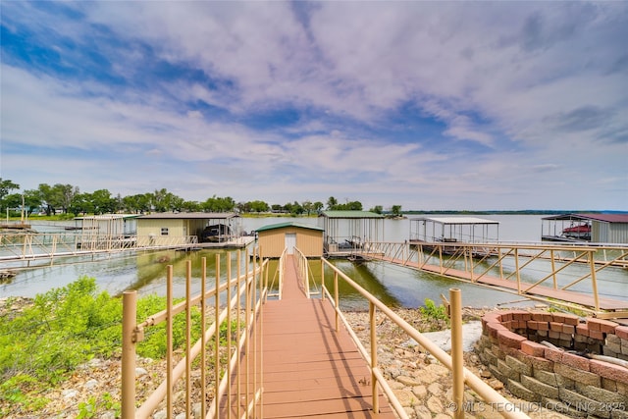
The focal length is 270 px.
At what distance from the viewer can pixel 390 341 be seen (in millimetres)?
6457

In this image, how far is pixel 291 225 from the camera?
65.1ft

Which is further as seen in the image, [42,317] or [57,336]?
[42,317]

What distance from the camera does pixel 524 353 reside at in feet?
13.8

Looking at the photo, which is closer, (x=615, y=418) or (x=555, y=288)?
(x=615, y=418)

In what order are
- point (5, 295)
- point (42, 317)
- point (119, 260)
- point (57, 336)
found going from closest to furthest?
point (57, 336) < point (42, 317) < point (5, 295) < point (119, 260)

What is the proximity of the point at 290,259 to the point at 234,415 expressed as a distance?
12.7 metres

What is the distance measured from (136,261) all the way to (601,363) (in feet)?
71.0

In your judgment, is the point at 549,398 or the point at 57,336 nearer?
the point at 549,398

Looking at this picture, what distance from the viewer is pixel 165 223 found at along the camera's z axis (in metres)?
23.3

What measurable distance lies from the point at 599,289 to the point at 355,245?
12787 mm

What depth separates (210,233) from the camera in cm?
2766

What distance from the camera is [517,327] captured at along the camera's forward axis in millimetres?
5367

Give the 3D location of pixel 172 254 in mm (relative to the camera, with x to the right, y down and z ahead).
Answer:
(-10942, 3483, 20719)

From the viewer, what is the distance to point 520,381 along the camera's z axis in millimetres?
4199

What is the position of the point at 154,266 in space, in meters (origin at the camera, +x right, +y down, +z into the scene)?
(-9.91, 3.54, 16.69)

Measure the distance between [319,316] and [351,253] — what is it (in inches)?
570

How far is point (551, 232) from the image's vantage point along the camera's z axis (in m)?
46.3

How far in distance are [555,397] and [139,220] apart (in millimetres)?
27031

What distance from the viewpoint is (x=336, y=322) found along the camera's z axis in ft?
13.5

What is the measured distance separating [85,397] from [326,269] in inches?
529

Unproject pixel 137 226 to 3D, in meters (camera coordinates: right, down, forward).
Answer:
(-15.18, 1.44, 23.14)

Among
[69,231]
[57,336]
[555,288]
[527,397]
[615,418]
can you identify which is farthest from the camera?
[69,231]
